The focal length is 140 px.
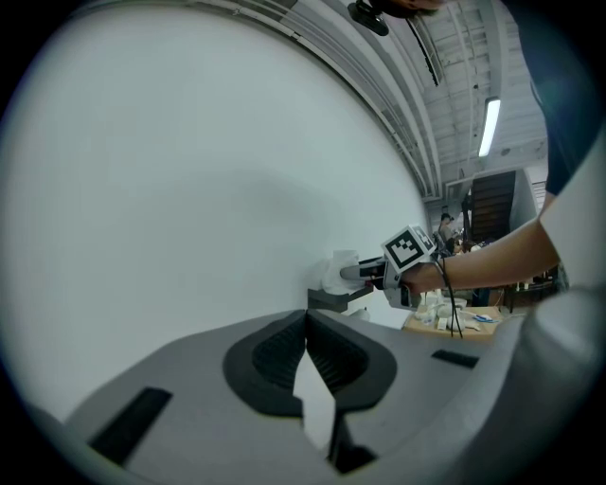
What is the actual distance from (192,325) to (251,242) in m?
0.176

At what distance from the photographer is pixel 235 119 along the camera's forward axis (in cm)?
25.0

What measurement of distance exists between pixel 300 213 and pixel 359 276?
198 mm

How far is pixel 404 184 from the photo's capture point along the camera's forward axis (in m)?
1.326

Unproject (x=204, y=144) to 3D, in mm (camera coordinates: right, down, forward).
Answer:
(-189, -189, 211)

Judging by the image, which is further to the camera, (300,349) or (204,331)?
(204,331)

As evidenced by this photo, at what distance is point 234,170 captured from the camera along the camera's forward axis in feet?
0.814

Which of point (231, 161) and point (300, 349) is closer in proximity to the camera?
point (300, 349)

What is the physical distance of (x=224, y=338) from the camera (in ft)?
0.205

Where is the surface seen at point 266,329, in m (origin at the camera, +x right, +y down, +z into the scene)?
(-0.022, 0.052, 0.076)

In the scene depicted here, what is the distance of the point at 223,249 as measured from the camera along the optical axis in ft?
0.746

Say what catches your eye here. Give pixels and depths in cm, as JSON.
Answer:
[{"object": "roll", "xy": [337, 269], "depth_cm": 33.8}, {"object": "holder", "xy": [329, 299], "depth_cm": 28.4}]

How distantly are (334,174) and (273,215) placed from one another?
29.0 cm

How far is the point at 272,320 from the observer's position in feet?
0.287

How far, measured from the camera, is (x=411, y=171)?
206.9 centimetres

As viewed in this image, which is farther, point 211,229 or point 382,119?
point 382,119

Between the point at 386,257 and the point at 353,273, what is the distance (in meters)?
0.080

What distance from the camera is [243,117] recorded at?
26.3 centimetres
